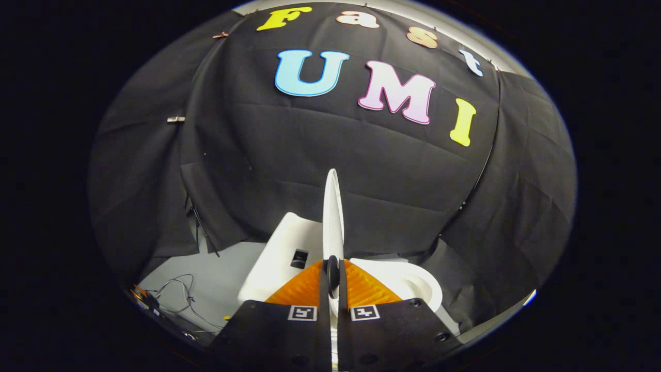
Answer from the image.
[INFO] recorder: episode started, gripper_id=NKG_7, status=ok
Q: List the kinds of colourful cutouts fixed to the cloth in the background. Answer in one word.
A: Letters
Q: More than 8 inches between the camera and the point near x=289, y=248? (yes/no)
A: yes
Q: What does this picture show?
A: A gripper with orange and black fingers holds a thin white object above some white items, in front of a black cloth with colourful letters spelling Fast UMI.
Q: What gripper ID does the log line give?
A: NKG_7
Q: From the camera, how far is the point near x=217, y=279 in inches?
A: approx. 27.5 inches
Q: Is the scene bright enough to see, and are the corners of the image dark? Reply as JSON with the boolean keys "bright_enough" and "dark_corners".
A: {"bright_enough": true, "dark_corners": true}
